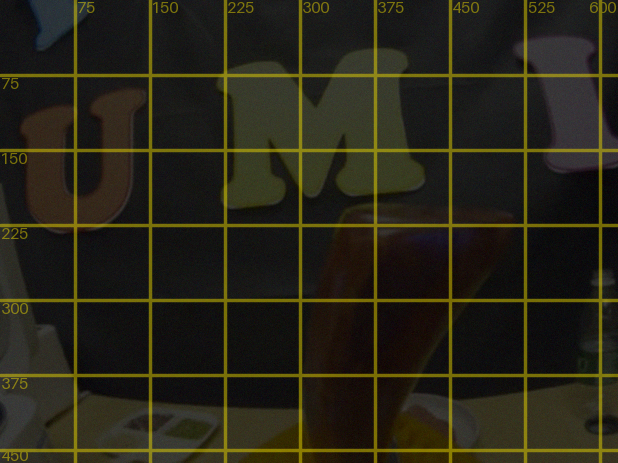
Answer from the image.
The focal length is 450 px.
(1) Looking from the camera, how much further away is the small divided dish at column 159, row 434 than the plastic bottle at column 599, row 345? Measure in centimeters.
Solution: 8.5
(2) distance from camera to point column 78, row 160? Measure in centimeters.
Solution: 76.7
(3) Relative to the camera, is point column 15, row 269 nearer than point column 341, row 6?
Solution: Yep
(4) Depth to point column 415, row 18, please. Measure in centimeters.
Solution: 73.4
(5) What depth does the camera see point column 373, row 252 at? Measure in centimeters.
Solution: 7.2
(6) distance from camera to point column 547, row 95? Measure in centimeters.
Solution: 66.8
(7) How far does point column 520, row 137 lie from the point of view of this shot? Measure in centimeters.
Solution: 68.3
